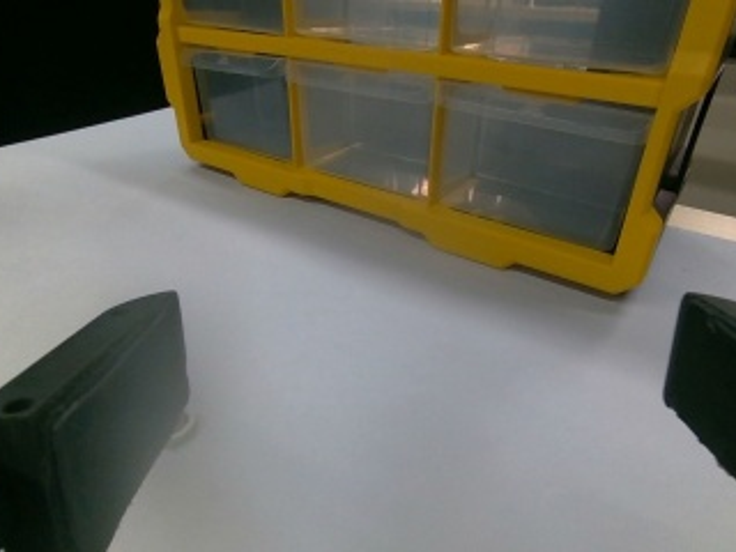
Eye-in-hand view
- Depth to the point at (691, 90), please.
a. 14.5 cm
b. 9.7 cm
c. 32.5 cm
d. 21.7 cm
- d
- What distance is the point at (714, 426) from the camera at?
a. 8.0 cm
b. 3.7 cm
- a
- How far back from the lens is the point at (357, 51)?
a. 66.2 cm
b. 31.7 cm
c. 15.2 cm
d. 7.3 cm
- b
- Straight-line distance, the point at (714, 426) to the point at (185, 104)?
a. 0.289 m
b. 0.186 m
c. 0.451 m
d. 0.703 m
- c
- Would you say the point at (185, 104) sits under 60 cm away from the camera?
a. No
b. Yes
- b
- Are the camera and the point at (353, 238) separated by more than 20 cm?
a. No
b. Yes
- b
